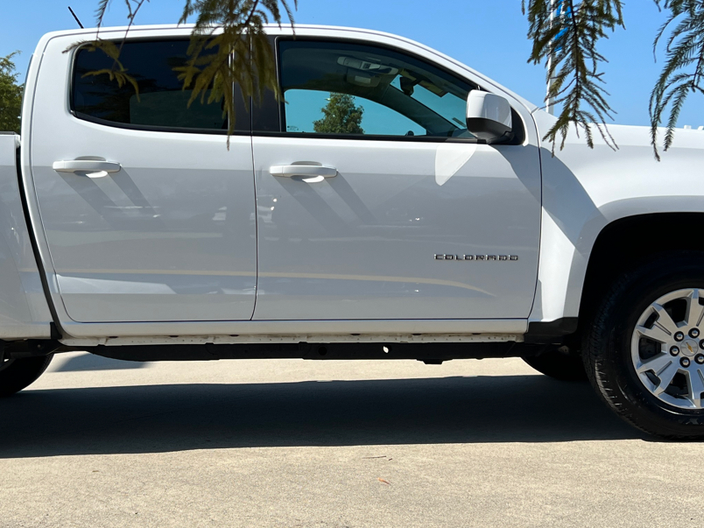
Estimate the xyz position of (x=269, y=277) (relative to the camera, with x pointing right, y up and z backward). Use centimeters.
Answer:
(-42, -7, -503)

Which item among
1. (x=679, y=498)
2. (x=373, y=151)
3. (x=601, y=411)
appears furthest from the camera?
(x=601, y=411)

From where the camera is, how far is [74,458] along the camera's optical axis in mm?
4874

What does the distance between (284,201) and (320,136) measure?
409mm

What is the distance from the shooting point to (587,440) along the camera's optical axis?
5.44 m

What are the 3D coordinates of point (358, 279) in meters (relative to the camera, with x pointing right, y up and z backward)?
(0.03, -0.08, -5.10)

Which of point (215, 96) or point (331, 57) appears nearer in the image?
point (215, 96)

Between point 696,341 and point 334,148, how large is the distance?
208cm

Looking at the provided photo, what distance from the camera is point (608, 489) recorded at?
4.45 metres

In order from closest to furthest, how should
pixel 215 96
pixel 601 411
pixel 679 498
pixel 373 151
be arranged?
pixel 215 96 < pixel 679 498 < pixel 373 151 < pixel 601 411

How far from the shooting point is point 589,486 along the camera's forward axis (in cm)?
450

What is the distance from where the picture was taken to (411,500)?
4197 millimetres

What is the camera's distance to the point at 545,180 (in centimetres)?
525

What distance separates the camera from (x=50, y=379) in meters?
7.37

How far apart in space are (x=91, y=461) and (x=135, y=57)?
6.64 ft

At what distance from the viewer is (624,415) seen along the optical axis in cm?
529

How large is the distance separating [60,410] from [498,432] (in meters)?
2.66

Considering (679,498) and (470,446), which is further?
(470,446)

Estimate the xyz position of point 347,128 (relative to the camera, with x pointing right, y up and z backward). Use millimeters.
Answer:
(-29, 701, -5191)

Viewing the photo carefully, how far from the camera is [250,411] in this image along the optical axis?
242 inches

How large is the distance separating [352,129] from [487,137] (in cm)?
69

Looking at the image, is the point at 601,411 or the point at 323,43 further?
the point at 601,411

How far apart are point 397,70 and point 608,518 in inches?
98.2
